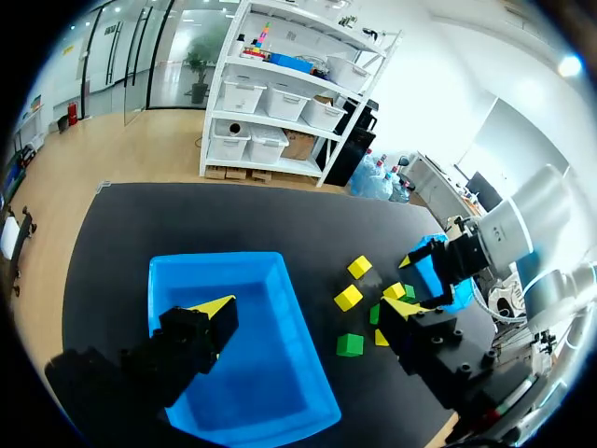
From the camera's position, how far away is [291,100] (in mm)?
1180

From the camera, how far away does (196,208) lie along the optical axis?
12.92 inches

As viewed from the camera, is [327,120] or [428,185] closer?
[327,120]

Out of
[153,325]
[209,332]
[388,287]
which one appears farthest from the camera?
[388,287]

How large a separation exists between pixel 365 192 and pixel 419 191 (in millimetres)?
1829

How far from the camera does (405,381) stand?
0.24 meters

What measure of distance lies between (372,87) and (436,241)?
144.0cm

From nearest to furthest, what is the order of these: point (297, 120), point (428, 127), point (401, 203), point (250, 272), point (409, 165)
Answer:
point (250, 272) → point (401, 203) → point (297, 120) → point (428, 127) → point (409, 165)

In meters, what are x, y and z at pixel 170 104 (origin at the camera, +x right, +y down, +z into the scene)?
(-1.966, -1.776, 1.873)

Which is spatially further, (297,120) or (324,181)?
(324,181)

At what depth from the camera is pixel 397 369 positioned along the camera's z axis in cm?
26.0

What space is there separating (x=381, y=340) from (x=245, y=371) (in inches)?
8.77

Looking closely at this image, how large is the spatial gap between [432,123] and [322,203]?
2878mm

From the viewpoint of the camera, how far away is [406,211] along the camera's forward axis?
68.5 centimetres

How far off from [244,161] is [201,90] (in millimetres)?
1732

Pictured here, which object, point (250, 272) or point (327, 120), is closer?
point (250, 272)

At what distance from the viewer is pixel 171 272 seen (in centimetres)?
19.7

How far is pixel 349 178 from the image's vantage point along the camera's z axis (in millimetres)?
2067

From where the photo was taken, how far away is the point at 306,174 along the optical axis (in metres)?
1.76

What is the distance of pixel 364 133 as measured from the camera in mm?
1645

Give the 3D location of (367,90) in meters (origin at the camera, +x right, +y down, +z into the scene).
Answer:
(0.475, -1.081, 1.210)

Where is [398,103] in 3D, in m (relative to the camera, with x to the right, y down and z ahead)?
(1.137, -1.554, 1.891)

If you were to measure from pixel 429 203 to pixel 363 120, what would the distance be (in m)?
2.11
